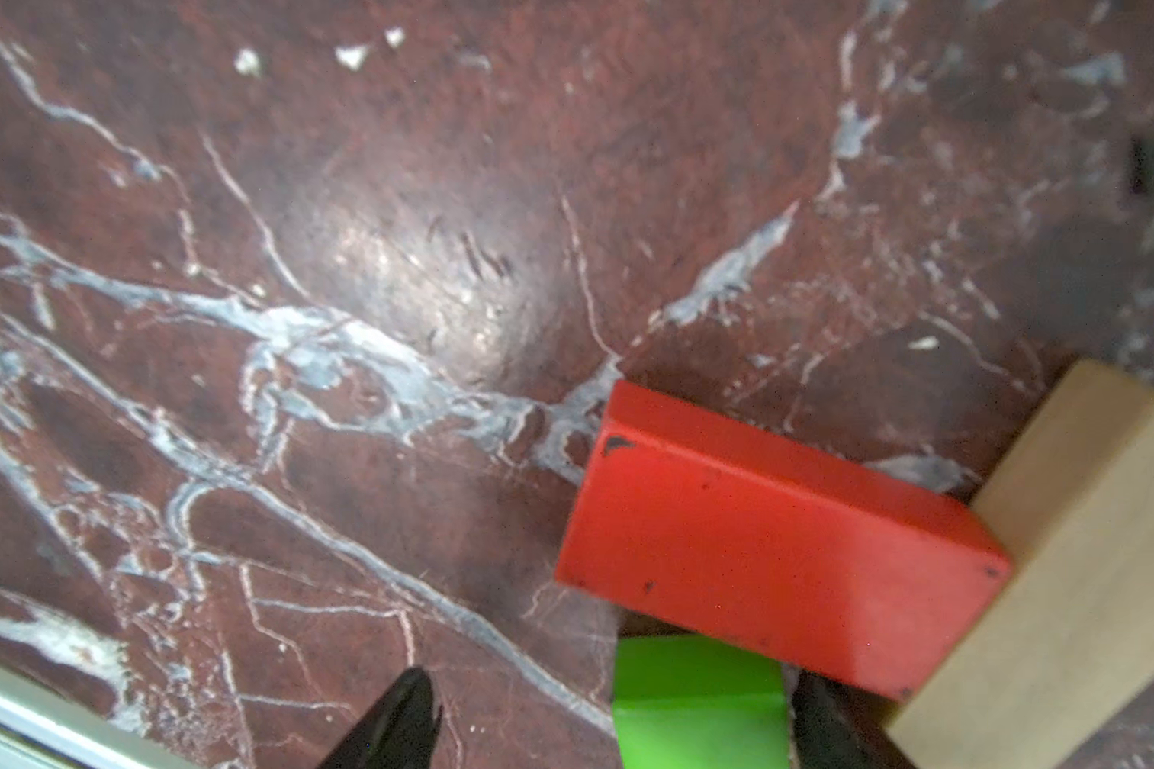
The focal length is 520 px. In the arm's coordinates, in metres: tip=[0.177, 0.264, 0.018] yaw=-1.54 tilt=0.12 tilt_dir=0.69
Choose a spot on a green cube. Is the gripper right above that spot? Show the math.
Green cube: at (699, 726)
Going straight down, the gripper lands at: (614, 692)
Gap right in the picture ≈ 0.016 m
Gap up in the picture ≈ -0.002 m
Picture right, in the arm's axes = (cos(yaw), sin(yaw)) = (cos(-1.54), sin(-1.54)) = (0.031, -1.000)
Picture up, in the arm's axes = (-sin(yaw), cos(yaw)) = (1.000, 0.031)
Move = gap right × picture right + gap up × picture up = 0.016 × (0.031, -1.000) + (-0.002) × (1.000, 0.031) = (-0.002, -0.016) m
Target = tip + move = (0.177, 0.264) + (-0.002, -0.016) = (0.175, 0.248) m
Distance to move = √((-0.002)² + (-0.016)²) = 0.016 m
Lined up (within 0.02 m)? 0.016 < 0.02, so yes
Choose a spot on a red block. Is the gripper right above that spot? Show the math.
Red block: at (769, 535)
Going straight down, the gripper lands at: (614, 692)
Gap right in the picture ≈ 0.023 m
Gap up in the picture ≈ 0.037 m
Picture right, in the arm's axes = (cos(yaw), sin(yaw)) = (cos(-1.54), sin(-1.54)) = (0.031, -1.000)
Picture up, in the arm's axes = (-sin(yaw), cos(yaw)) = (1.000, 0.031)
Move = gap right × picture right + gap up × picture up = 0.023 × (0.031, -1.000) + 0.037 × (1.000, 0.031) = (0.038, -0.022) m
Target = tip + move = (0.177, 0.264) + (0.038, -0.022) = (0.215, 0.242) m
Distance to move = √(0.038² + (-0.022)²) = 0.044 m
Lined up (within 0.02 m)? 0.044 ≥ 0.02, so no
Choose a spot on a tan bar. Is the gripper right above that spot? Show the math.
Tan bar: at (1126, 568)
Going straight down, the gripper lands at: (614, 692)
Gap right in the picture ≈ 0.071 m
Gap up in the picture ≈ 0.036 m
Picture right, in the arm's axes = (cos(yaw), sin(yaw)) = (cos(-1.54), sin(-1.54)) = (0.031, -1.000)
Picture up, in the arm's axes = (-sin(yaw), cos(yaw)) = (1.000, 0.031)
Move = gap right × picture right + gap up × picture up = 0.071 × (0.031, -1.000) + 0.036 × (1.000, 0.031) = (0.038, -0.070) m
Target = tip + move = (0.177, 0.264) + (0.038, -0.070) = (0.215, 0.194) m
Distance to move = √(0.038² + (-0.070)²) = 0.080 m
Lined up (within 0.02 m)? 0.080 ≥ 0.02, so no
